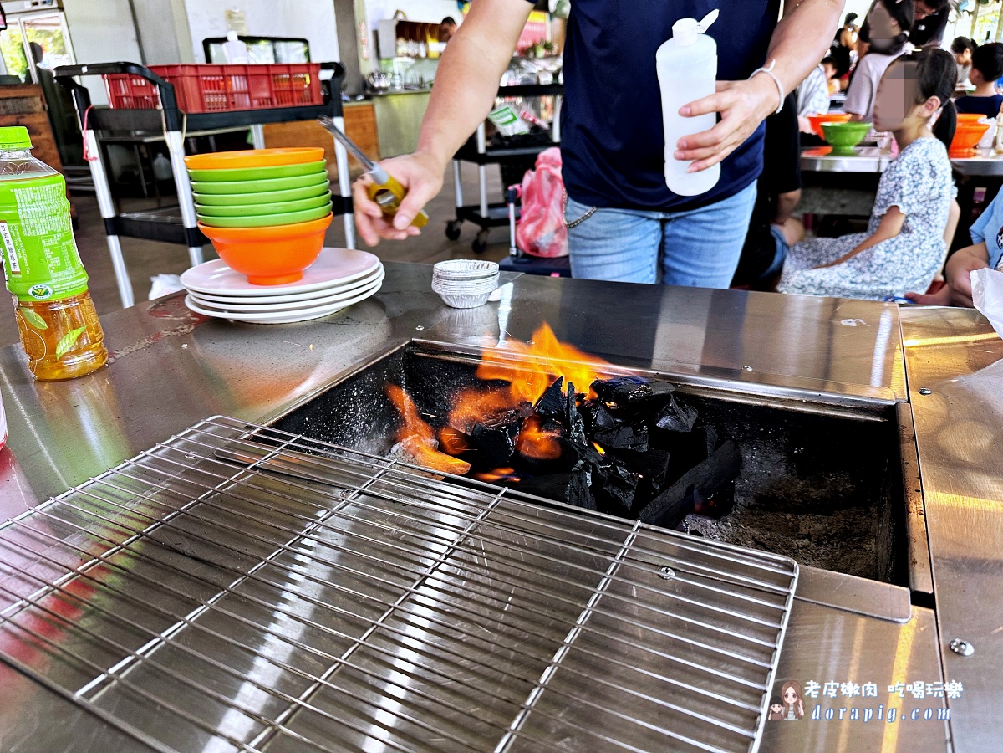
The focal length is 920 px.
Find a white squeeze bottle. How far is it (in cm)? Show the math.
Location: (681, 89)
Opposite edges: (685, 194), (689, 19)
Apparent span = √((689 - 685)² + (194 - 19)²) = 175 px
Physical span ≈ 20.8 cm
Distance = focal length × physical span / apparent span = 920 × 20.8 / 175 = 109.3 cm
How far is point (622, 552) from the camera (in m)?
0.688
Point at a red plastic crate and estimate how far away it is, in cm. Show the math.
Location: (221, 87)
Opposite edges: (107, 89), (318, 84)
Apparent span = √((318 - 107)² + (89 - 84)²) = 211 px
Physical span ≈ 55.5 cm
Distance = focal length × physical span / apparent span = 920 × 55.5 / 211 = 242.0 cm
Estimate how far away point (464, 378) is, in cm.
105.1
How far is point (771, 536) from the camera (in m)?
0.929
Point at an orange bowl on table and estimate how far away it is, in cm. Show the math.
Location: (255, 157)
Opposite edges: (185, 162), (323, 154)
Apparent span = √((323 - 185)² + (162 - 154)²) = 138 px
Physical span ≈ 16.1 cm
Distance = focal length × physical span / apparent span = 920 × 16.1 / 138 = 107.3 cm
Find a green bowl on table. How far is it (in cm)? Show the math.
Location: (259, 185)
Opposite edges: (191, 189), (328, 181)
Apparent span = √((328 - 191)² + (189 - 181)²) = 137 px
Physical span ≈ 15.6 cm
Distance = focal length × physical span / apparent span = 920 × 15.6 / 137 = 104.8 cm
